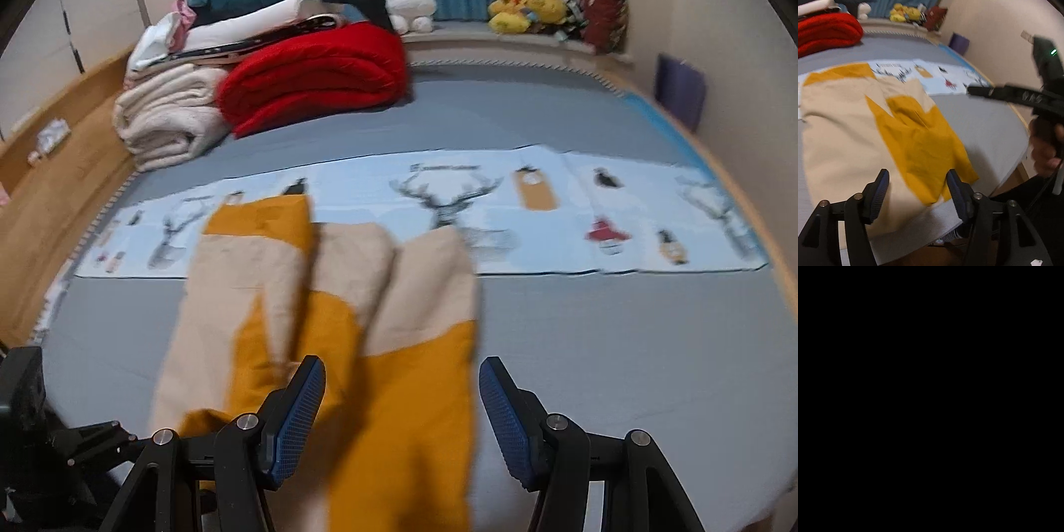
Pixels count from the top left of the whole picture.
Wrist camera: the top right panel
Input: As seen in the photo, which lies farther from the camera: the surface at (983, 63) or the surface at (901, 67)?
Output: surface at (983, 63)
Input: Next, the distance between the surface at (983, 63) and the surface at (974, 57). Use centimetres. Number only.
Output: 14
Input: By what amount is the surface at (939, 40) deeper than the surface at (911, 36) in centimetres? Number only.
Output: 22
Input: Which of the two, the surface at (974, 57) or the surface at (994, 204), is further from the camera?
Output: surface at (974, 57)
